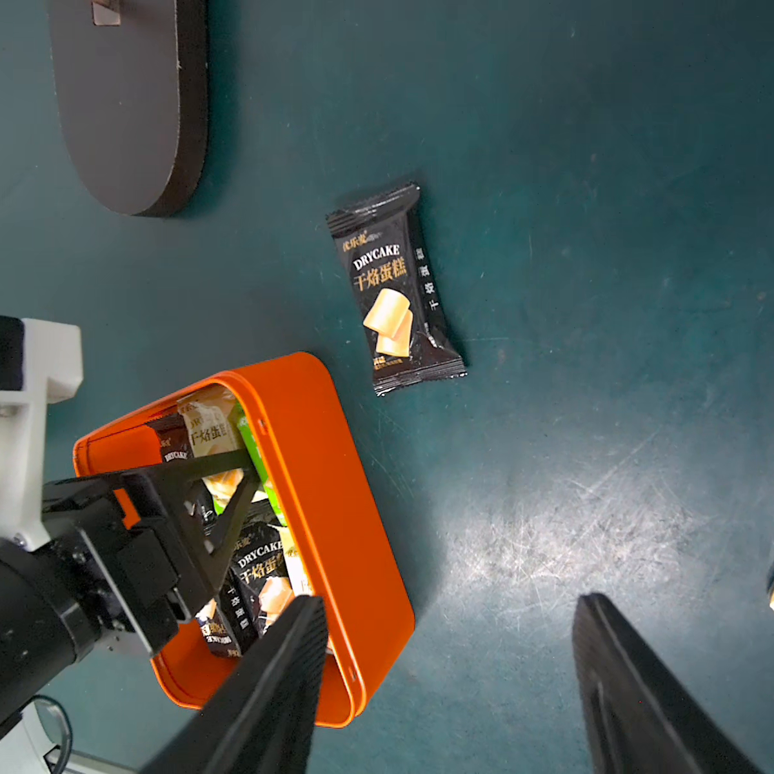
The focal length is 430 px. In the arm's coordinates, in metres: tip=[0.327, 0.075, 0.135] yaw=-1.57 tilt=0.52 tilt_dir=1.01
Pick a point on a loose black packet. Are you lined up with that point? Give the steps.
Loose black packet: pixel (398, 283)
Going straight down, the gripper lands at: (560, 448)
Gap right in the picture ≈ -0.076 m
Gap up in the picture ≈ 0.071 m
Picture right, in the arm's axes = (cos(yaw), sin(yaw)) = (cos(-1.57), sin(-1.57)) = (0.001, -1.000)
Picture up, in the arm's axes = (-sin(yaw), cos(yaw)) = (1.000, 0.001)
Move = gap right × picture right + gap up × picture up = -0.076 × (0.001, -1.000) + 0.071 × (1.000, 0.001) = (0.071, 0.076) m
Goal = tip + move = (0.327, 0.075) + (0.071, 0.076) = (0.398, 0.151) m
Length of the move = √(0.071² + 0.076²) = 0.104 m
Lined up (within 0.02 m)? 0.104 ≥ 0.02, so no
